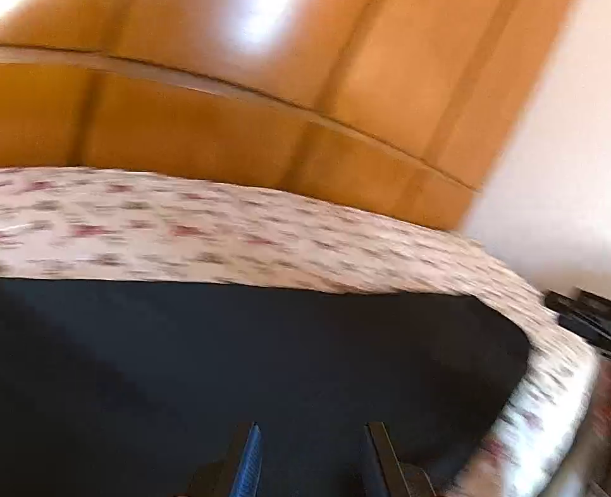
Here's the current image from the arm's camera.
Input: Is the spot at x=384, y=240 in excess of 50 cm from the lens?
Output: yep
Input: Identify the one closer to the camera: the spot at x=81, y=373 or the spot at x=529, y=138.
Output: The spot at x=81, y=373 sits closer.
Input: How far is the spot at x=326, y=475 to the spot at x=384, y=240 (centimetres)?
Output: I get 53.4 cm.
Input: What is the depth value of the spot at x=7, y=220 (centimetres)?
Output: I'd estimate 28.3 cm.
